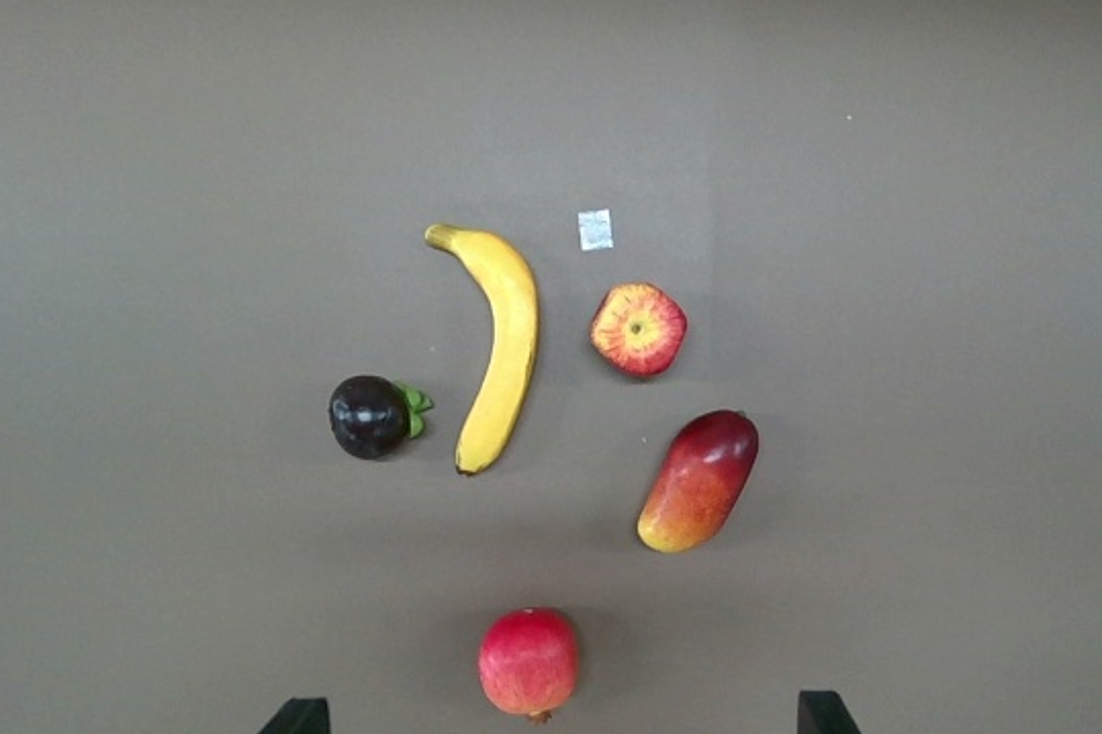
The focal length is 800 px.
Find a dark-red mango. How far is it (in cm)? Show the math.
Position in the image: (696, 481)
Edges: (664, 553), (734, 412)
Apparent span = sqrt((734 - 664)^2 + (553 - 412)^2) = 157 px
Actual span: about 11.9 cm
Depth = focal length * actual span / apparent span = 800 * 11.9 / 157 = 60.6 cm
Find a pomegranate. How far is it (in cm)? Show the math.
Position in the image: (528, 661)
Edges: (529, 610), (529, 716)
Apparent span = 716 - 610 = 106 px
Actual span: about 7.7 cm
Depth = focal length * actual span / apparent span = 800 * 7.7 / 106 = 58.1 cm
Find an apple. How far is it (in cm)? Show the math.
Position in the image: (638, 330)
Edges: (601, 303), (677, 354)
Apparent span = sqrt((677 - 601)^2 + (354 - 303)^2) = 92 px
Actual span: about 6.6 cm
Depth = focal length * actual span / apparent span = 800 * 6.6 / 92 = 57.4 cm
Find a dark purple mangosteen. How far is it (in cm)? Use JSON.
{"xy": [371, 416], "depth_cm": 57.3}
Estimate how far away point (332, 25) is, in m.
0.592
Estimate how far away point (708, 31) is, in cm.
60.2
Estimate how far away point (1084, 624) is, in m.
0.659
